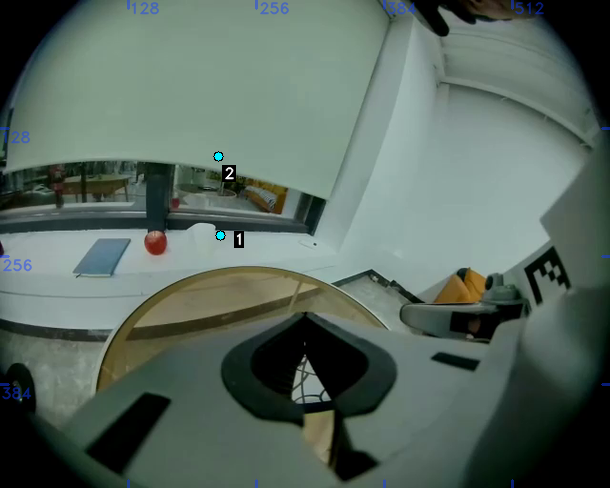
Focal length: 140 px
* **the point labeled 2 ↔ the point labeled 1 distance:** 34.5cm
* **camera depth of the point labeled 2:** 42.8cm
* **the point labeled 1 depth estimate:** 61.7cm
